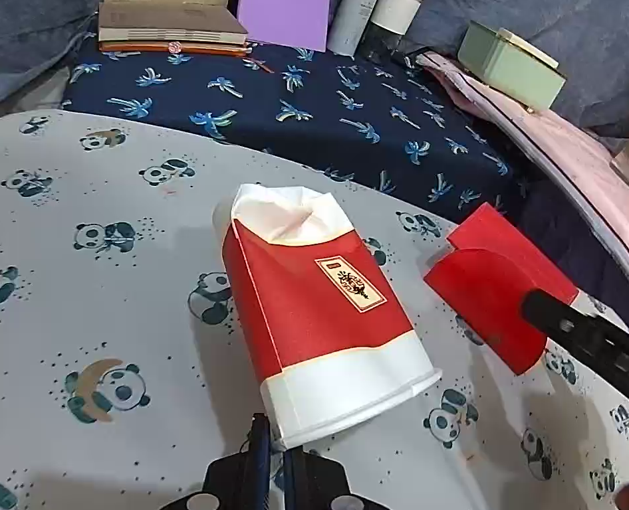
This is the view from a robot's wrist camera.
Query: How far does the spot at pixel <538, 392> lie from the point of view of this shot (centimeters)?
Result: 22.4 cm
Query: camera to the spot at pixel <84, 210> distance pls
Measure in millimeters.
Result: 211 mm
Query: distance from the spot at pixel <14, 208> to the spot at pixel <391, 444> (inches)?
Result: 9.7 in
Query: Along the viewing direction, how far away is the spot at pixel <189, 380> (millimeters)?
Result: 161 mm
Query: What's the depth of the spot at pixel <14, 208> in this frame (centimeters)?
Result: 19.6 cm
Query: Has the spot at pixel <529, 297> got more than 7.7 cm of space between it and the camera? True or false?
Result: true
